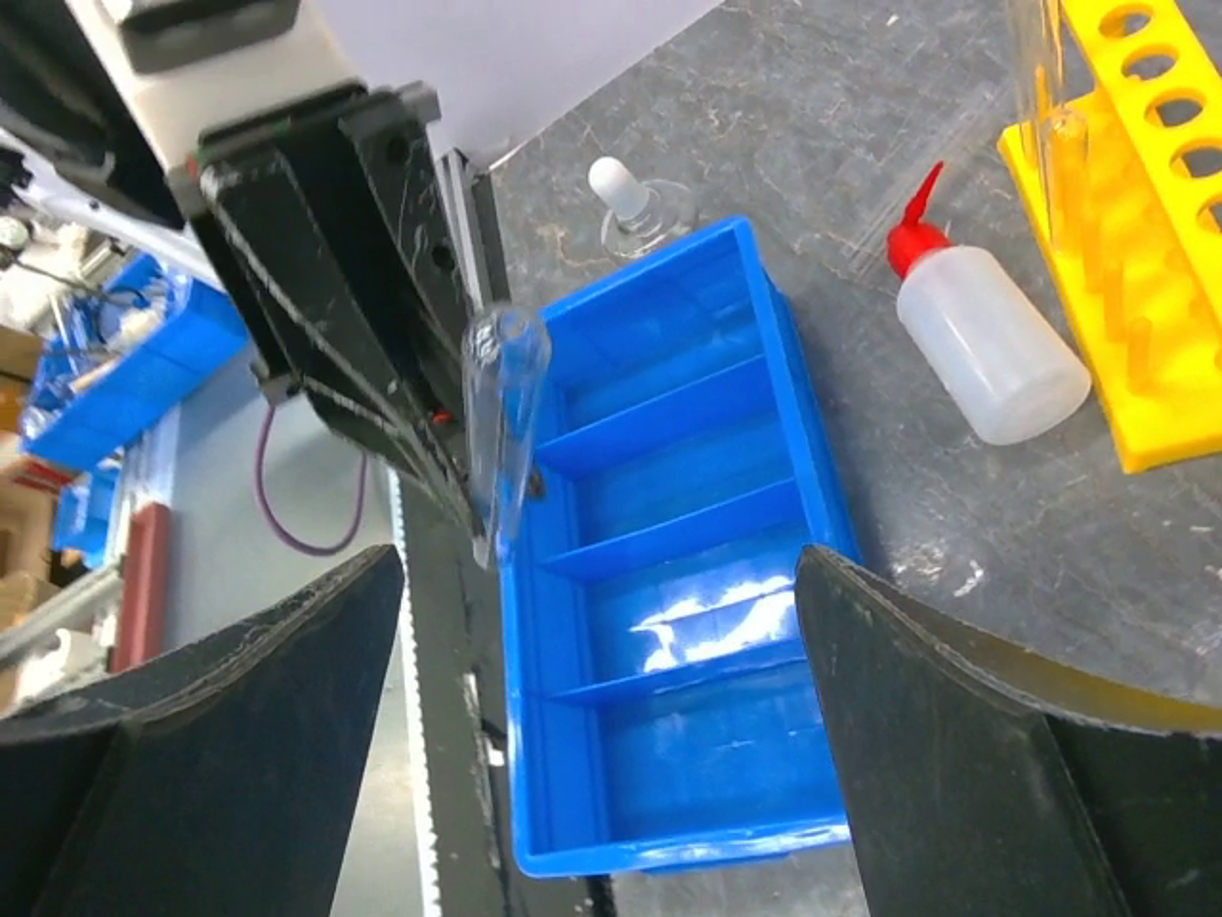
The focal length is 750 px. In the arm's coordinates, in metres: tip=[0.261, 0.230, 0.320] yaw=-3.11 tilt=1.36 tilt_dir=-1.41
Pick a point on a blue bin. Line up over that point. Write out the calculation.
Blue bin: at (669, 744)
Spot straight below the gripper: (897, 726)
Offset right in the picture ≈ -0.132 m
Offset up in the picture ≈ -0.001 m
Picture right, in the arm's axes = (cos(yaw), sin(yaw)) = (cos(-3.11), sin(-3.11)) = (-1.000, -0.032)
Picture up, in the arm's axes = (-sin(yaw), cos(yaw)) = (0.032, -1.000)
Move = offset right * picture right + offset up * picture up = -0.132 * (-1.000, -0.032) + (-0.001) * (0.032, -1.000) = (0.132, 0.005) m
New position = tip + move = (0.261, 0.230) + (0.132, 0.005) = (0.393, 0.235) m
Length of the move = sqrt(0.132^2 + 0.005^2) = 0.132 m
Already lined up (within 0.02 m)? 0.132 >= 0.02, so no
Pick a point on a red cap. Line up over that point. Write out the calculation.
Red cap: at (909, 239)
Spot straight below the gripper: (897, 726)
Offset right in the picture ≈ 0.061 m
Offset up in the picture ≈ 0.263 m
Picture right, in the arm's axes = (cos(yaw), sin(yaw)) = (cos(-3.11), sin(-3.11)) = (-1.000, -0.032)
Picture up, in the arm's axes = (-sin(yaw), cos(yaw)) = (0.032, -1.000)
Move = offset right * picture right + offset up * picture up = 0.061 * (-1.000, -0.032) + 0.263 * (0.032, -1.000) = (-0.053, -0.265) m
New position = tip + move = (0.261, 0.230) + (-0.053, -0.265) = (0.208, -0.035) m
Length of the move = sqrt((-0.053)^2 + (-0.265)^2) = 0.270 m
Already lined up (within 0.02 m)? 0.270 >= 0.02, so no
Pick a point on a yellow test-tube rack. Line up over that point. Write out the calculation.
Yellow test-tube rack: at (1131, 151)
Spot straight below the gripper: (897, 726)
Offset right in the picture ≈ 0.165 m
Offset up in the picture ≈ 0.236 m
Picture right, in the arm's axes = (cos(yaw), sin(yaw)) = (cos(-3.11), sin(-3.11)) = (-1.000, -0.032)
Picture up, in the arm's axes = (-sin(yaw), cos(yaw)) = (0.032, -1.000)
Move = offset right * picture right + offset up * picture up = 0.165 * (-1.000, -0.032) + 0.236 * (0.032, -1.000) = (-0.157, -0.241) m
New position = tip + move = (0.261, 0.230) + (-0.157, -0.241) = (0.104, -0.011) m
Length of the move = sqrt((-0.157)^2 + (-0.241)^2) = 0.288 m
Already lined up (within 0.02 m)? 0.288 >= 0.02, so no
